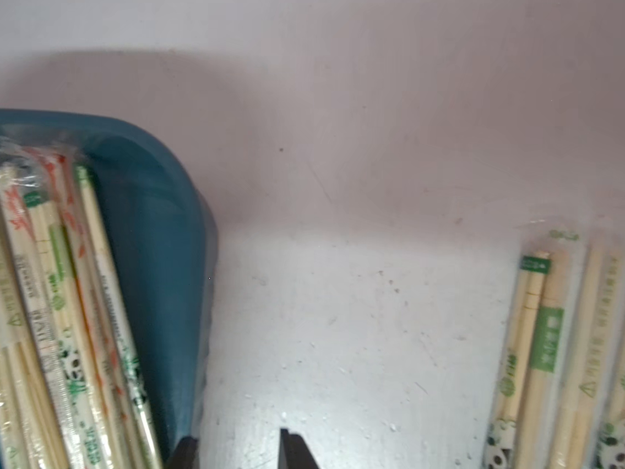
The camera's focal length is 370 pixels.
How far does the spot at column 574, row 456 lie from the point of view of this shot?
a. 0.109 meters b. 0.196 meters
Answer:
b
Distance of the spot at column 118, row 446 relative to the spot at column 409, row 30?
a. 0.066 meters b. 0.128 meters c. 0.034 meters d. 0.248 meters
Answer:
d
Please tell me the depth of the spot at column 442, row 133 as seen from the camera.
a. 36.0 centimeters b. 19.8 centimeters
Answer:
b
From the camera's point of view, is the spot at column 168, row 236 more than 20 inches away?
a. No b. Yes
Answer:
a
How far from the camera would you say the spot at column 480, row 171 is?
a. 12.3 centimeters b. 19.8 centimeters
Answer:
b
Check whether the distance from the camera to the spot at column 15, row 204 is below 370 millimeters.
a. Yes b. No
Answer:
a
